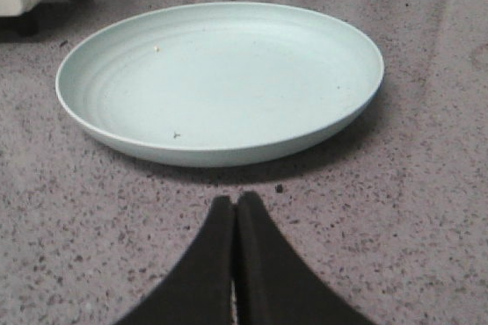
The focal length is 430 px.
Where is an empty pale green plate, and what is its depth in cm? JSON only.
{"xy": [221, 79], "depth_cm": 29.4}
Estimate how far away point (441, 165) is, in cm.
21.8
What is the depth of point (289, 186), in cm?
20.8
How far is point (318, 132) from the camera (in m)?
0.202
